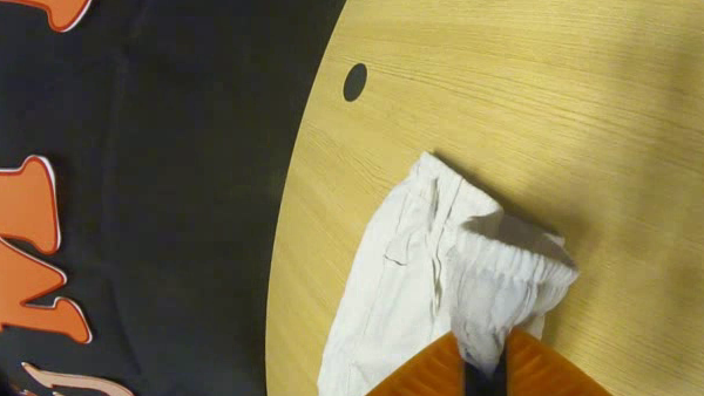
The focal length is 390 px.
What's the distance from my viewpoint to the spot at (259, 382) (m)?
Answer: 0.826 metres from the camera.
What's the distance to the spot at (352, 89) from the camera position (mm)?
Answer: 469 millimetres.
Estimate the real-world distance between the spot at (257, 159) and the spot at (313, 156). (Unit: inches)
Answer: approx 4.7 inches
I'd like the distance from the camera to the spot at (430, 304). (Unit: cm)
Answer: I'd say 31.1 centimetres.
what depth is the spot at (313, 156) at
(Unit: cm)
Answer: Depth: 55.0 centimetres.
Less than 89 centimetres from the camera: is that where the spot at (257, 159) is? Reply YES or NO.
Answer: YES
